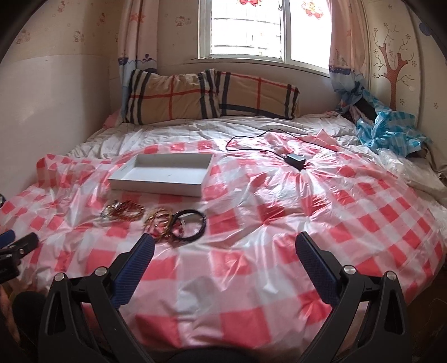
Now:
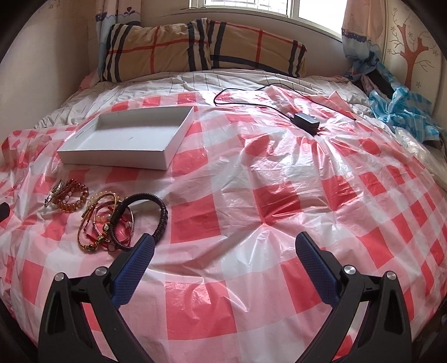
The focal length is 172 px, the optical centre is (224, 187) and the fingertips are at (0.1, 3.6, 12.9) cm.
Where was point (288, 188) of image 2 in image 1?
[277, 204]
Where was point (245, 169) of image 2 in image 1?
[251, 195]
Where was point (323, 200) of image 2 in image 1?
[300, 209]
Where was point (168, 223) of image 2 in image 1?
[207, 225]
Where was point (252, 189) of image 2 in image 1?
[255, 206]
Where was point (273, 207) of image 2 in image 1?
[269, 215]
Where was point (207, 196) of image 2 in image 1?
[230, 210]
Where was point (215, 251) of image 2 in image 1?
[237, 236]
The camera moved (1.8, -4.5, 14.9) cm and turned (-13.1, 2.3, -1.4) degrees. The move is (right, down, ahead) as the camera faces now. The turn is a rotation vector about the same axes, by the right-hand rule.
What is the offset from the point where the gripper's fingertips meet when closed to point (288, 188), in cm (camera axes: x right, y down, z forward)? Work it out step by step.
In image 1: (277, 204)
Lens distortion: small
Without the rotation = (277, 204) rotated by (13.1, -2.3, 1.4) degrees = (270, 166)
Shift in y = 166 - 188 = -22 px
Pixels from centre = 166 - 187 = -21 px
Depth = (focal length * move down - pixels from centre * move ahead) / shift = (172 * (-4.5) - (-21) * 14.9) / (-22) = (-774 - (-312.9)) / (-22) = -461.1 / (-22) = 21.0 cm
Right of the camera: about 8.3 cm
Down from the camera: about 0.2 cm
From the fingertips = (right, down, depth) - fingertips = (8.3, 0.2, 21.0) - (0.1, 3.6, 12.9) = (8.2, -3.4, 8.1) cm
Between the fingers? no
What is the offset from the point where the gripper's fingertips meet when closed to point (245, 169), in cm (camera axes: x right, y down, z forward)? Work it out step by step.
In image 1: (251, 195)
Lens distortion: small
Without the rotation = (251, 195) rotated by (13.1, -2.3, 1.4) degrees = (245, 156)
Shift in y = 156 - 169 = -13 px
Pixels from centre = 156 - 187 = -31 px
Depth = (focal length * move down - pixels from centre * move ahead) / shift = (172 * (-4.5) - (-31) * 14.9) / (-13) = (-774 - (-461.9)) / (-13) = -312.1 / (-13) = 24.0 cm
Right of the camera = (x - centre x) * depth / focal length = (245 - 224) * 24.0 / 172 = 2.9 cm
Down from the camera = (y - centre y) * depth / focal length = (169 - 187) * 24.0 / 172 = -2.5 cm
From the fingertips = (right, down, depth) - fingertips = (2.9, -2.5, 24.0) - (0.1, 3.6, 12.9) = (2.8, -6.1, 11.1) cm
Between the fingers? no
